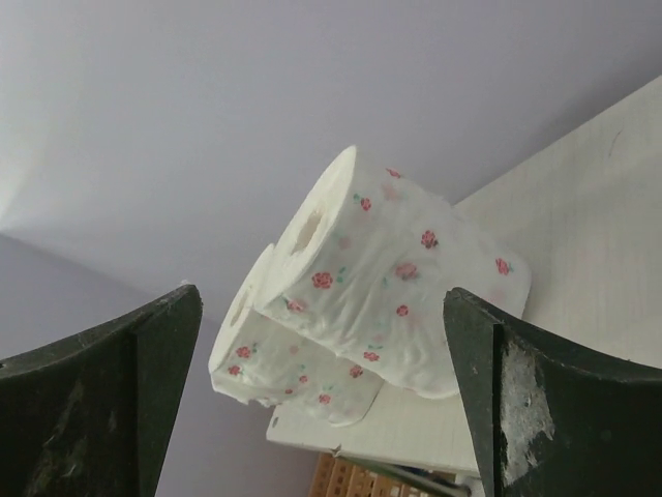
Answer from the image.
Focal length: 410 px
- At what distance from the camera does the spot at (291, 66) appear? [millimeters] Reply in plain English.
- The spot at (291, 66) lies at roughly 336 mm from the camera.
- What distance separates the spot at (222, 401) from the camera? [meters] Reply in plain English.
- The distance from the camera to the spot at (222, 401) is 0.867 m.
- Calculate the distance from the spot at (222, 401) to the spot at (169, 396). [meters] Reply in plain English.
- The Euclidean distance from the spot at (222, 401) to the spot at (169, 396) measures 0.827 m.
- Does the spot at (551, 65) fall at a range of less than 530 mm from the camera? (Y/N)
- Y
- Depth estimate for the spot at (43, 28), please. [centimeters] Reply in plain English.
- Seen from the camera, the spot at (43, 28) lies at a depth of 36.3 cm.
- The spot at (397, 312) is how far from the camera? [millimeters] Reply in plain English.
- The distance between the lens and the spot at (397, 312) is 196 mm.
